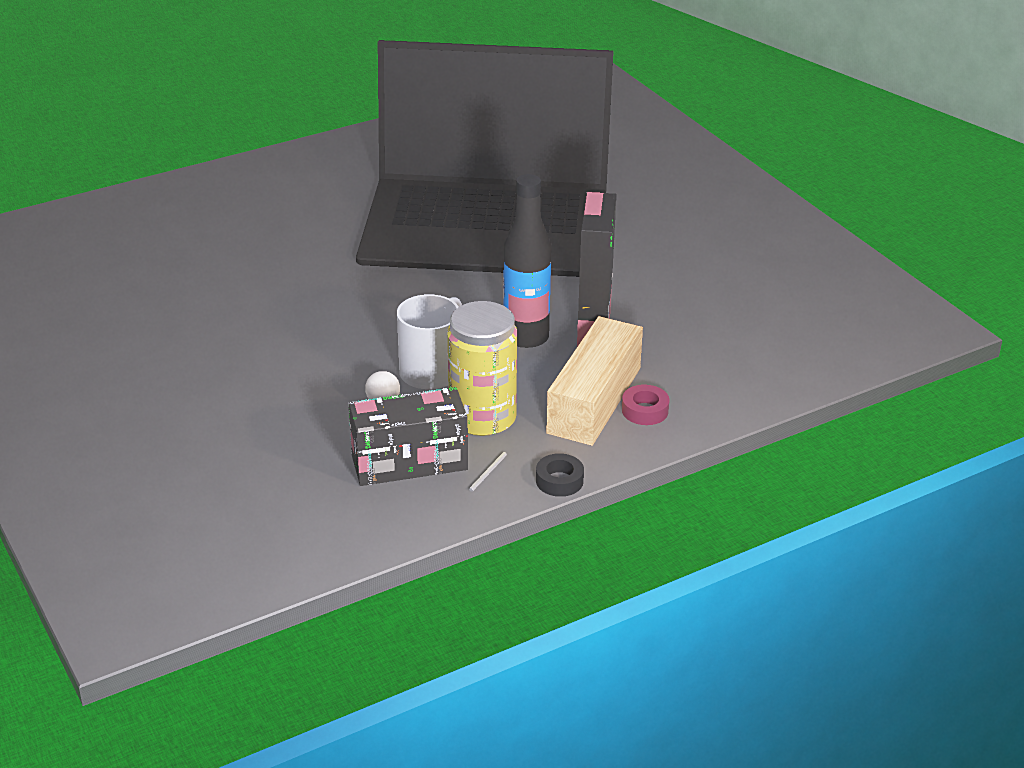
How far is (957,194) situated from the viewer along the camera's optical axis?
14.290 feet

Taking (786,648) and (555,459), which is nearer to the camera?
(786,648)

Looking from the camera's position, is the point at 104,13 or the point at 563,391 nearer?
the point at 563,391

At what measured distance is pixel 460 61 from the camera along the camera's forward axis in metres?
2.398

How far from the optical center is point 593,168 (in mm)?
2450

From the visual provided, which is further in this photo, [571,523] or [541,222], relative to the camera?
[571,523]

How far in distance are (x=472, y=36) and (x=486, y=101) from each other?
276.8 cm

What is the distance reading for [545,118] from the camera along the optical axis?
2.424 meters

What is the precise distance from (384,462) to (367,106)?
9.701 ft

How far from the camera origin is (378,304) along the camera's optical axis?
7.336 feet

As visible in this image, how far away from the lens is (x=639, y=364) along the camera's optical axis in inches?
83.23

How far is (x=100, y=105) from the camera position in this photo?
472.3 cm

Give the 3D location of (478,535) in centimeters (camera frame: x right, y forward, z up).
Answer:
(-3.8, 186.5, -17.0)

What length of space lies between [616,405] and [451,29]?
3305mm

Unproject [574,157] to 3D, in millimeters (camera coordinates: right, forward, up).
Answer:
(92, 2445, 333)

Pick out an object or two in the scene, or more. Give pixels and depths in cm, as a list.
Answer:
- ball (382,385): 202.8 cm
- mug (424,340): 204.0 cm

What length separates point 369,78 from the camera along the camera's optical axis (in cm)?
487.2

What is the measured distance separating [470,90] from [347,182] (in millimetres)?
239
